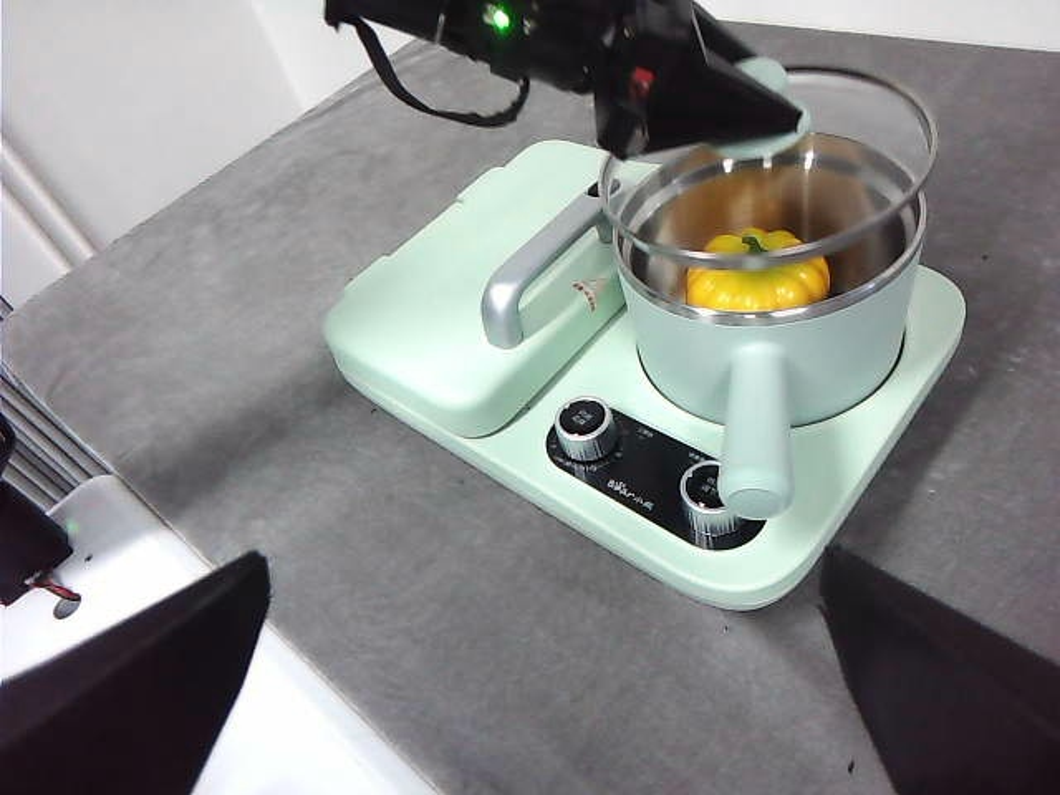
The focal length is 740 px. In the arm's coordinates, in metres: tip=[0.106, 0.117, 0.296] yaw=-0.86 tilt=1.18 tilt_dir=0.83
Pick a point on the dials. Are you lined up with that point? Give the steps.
Dials: at (583, 429)
Where the gripper would land if lowered vertically: below the image
Gap right in the image ≈ -0.032 m
Gap up in the image ≈ 0.214 m
Image right, in the arm's axes = (cos(yaw), sin(yaw)) = (cos(-0.86), sin(-0.86)) = (0.652, -0.758)
Image up, in the arm's axes = (-sin(yaw), cos(yaw)) = (0.758, 0.652)
Move = gap right * image right + gap up * image up = -0.032 * (0.652, -0.758) + 0.214 * (0.758, 0.652) = (0.141, 0.164) m
New position = tip + move = (0.106, 0.117) + (0.141, 0.164) = (0.247, 0.281) m
Distance to move = sqrt(0.141^2 + 0.164^2) = 0.216 m
Lined up (within 0.02 m)? 0.216 >= 0.02, so no
